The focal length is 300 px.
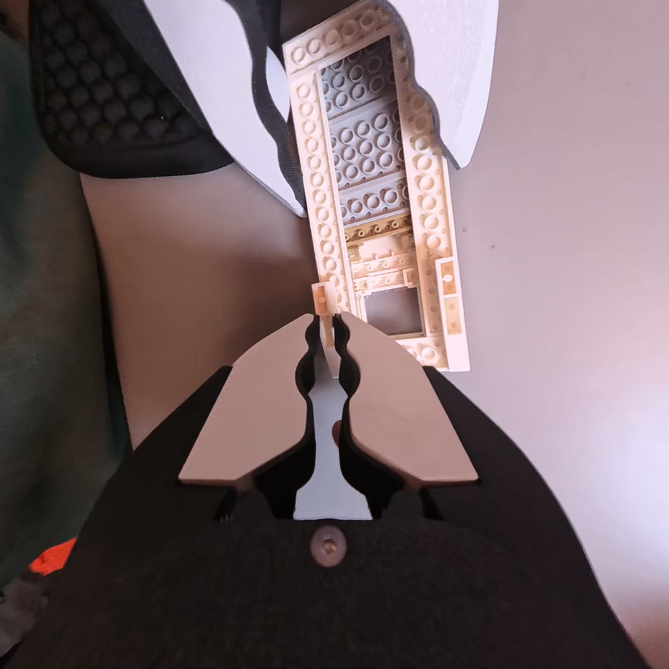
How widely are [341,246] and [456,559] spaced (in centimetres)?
12.5

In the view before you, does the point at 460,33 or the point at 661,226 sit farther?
the point at 661,226

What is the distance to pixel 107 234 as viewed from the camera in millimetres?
218

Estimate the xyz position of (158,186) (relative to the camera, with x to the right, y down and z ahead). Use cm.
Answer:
(-11.7, -9.8, 19.6)

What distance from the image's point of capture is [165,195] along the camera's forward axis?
0.639ft

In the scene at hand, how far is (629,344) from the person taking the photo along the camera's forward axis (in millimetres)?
123

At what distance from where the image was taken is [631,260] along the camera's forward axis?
0.120m

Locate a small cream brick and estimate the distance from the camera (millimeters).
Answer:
[322,296], 144 millimeters

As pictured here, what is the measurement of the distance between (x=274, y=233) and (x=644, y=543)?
227 millimetres

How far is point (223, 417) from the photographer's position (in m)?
0.077

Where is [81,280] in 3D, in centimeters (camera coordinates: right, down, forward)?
(-18.1, -3.9, 20.9)

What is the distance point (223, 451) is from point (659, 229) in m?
0.169

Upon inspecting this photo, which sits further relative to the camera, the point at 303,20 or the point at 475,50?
the point at 303,20

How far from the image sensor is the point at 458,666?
0.038 meters

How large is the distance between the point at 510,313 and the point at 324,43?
0.147 metres

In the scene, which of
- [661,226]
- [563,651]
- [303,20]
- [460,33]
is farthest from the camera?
[303,20]

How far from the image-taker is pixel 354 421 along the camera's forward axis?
0.252 ft

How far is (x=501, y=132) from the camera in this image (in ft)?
0.422
